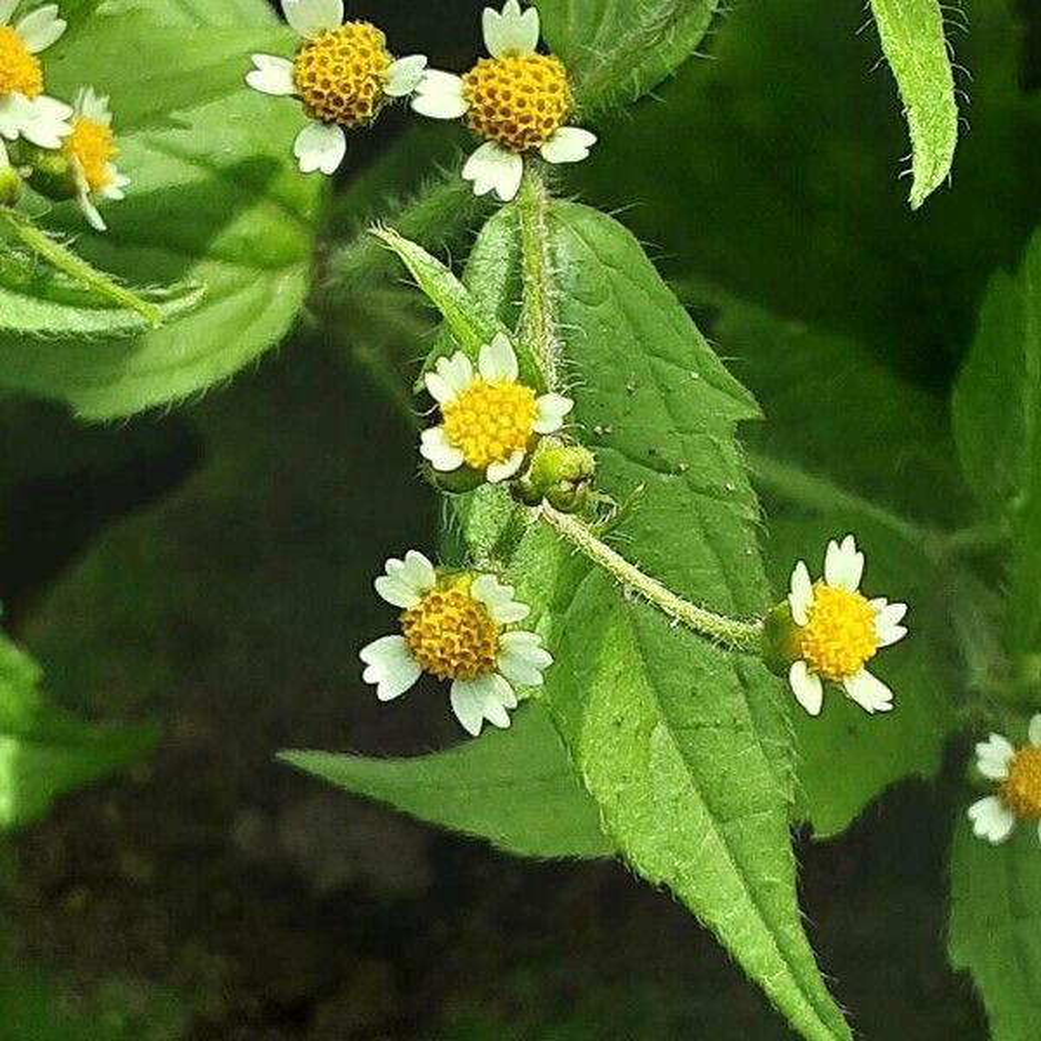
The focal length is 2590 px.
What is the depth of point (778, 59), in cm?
13.3
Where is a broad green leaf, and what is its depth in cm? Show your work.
Location: (481, 788)
Opposite edges: (280, 757), (595, 809)
Apparent span = sqrt((595 - 280)^2 + (809 - 757)^2) = 319 px
True span ≈ 1.3 cm
Distance from the camera = focal length * true span / apparent span = 2590 * 1.3 / 319 = 10.6 cm
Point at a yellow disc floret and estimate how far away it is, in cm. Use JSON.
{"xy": [517, 99], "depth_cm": 9.9}
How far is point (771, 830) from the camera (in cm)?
9.4
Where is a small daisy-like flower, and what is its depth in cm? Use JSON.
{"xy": [455, 641], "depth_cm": 9.3}
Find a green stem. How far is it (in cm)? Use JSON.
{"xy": [654, 589], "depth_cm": 9.2}
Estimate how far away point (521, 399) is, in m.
0.09
